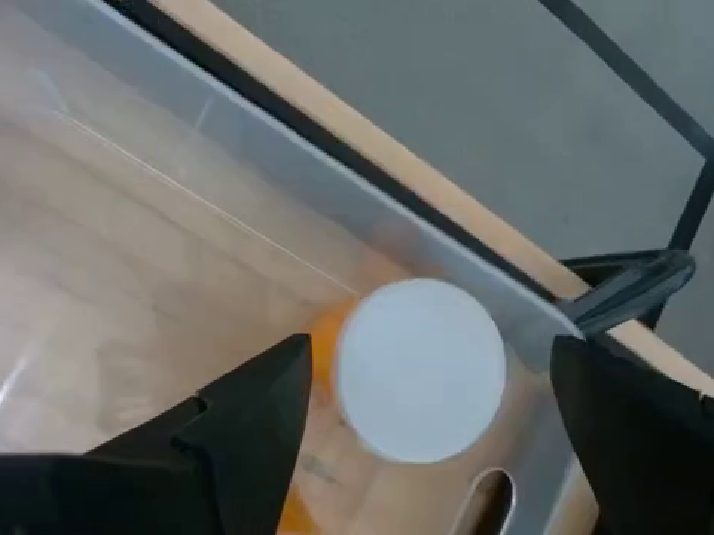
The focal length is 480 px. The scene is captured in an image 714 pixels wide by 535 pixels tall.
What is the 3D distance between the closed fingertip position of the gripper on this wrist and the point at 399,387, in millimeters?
14

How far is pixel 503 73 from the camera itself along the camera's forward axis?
927 mm

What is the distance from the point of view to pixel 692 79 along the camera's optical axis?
1096 mm

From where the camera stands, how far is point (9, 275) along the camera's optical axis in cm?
15.9

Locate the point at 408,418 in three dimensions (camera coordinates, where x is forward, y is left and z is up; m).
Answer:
(0.115, -0.013, -0.036)

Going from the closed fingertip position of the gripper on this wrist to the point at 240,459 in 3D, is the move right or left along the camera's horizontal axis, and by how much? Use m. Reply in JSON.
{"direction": "left", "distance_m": 0.035}

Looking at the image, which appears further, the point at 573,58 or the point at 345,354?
the point at 573,58

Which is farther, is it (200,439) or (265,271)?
(265,271)

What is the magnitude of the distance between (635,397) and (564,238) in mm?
936

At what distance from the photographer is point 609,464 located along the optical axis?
80 mm

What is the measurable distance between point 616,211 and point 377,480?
0.975 metres

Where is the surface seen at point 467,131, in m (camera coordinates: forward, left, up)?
(0.888, -0.208, 0.254)

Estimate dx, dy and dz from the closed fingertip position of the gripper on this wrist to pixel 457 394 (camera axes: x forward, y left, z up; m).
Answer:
(0.012, -0.007, -0.013)

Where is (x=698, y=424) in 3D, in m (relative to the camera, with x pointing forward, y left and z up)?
(0.062, -0.047, -0.021)

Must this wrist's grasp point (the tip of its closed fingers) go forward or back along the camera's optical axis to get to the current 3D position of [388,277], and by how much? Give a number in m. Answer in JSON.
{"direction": "forward", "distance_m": 0.081}

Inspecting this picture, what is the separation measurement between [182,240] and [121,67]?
0.208ft

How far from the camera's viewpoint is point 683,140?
1.050 metres

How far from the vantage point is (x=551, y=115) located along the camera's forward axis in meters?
0.949

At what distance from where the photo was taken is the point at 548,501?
7.91 inches

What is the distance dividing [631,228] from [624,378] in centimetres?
105.4

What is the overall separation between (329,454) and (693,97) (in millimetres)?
1317

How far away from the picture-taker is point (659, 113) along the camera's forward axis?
1.054 m

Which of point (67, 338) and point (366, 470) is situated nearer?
point (67, 338)

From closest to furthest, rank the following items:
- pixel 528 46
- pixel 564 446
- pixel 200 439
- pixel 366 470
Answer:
pixel 200 439, pixel 366 470, pixel 564 446, pixel 528 46

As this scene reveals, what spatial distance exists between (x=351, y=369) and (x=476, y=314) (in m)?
0.036

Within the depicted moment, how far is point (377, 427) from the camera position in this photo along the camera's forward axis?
11.2cm

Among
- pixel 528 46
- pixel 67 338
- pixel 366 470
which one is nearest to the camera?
pixel 67 338
